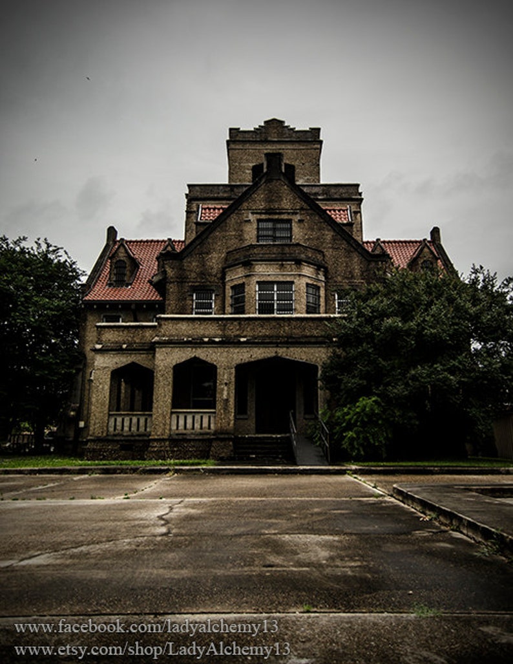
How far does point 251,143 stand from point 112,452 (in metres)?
22.8

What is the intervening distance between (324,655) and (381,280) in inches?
900

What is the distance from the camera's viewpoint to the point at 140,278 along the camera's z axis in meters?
30.1

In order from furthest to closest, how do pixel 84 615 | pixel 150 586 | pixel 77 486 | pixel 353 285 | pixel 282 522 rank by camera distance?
pixel 353 285 → pixel 77 486 → pixel 282 522 → pixel 150 586 → pixel 84 615

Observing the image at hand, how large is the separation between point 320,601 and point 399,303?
16.4 m

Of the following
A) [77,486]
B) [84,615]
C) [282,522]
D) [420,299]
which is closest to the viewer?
[84,615]

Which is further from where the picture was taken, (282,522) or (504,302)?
(504,302)

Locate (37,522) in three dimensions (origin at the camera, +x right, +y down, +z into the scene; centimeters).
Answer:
(-306, 265, 679)

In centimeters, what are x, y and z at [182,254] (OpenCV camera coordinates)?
(-377, -395, 2480)

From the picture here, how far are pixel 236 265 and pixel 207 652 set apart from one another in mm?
21695

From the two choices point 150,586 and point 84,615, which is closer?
point 84,615

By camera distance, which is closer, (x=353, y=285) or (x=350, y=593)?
(x=350, y=593)

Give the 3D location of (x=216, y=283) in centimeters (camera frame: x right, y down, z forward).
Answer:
(-200, -243, 2445)

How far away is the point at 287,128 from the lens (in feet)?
111

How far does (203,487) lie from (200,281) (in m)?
14.9

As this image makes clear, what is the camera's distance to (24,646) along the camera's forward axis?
110 inches

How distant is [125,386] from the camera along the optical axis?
89.9 ft

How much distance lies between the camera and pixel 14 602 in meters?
3.45

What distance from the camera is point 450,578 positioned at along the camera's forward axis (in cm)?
402

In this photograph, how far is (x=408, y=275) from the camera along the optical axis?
65.8ft

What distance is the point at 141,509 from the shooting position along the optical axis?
7.77 meters

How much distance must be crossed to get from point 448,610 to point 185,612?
5.81 feet

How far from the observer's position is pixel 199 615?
3.22m
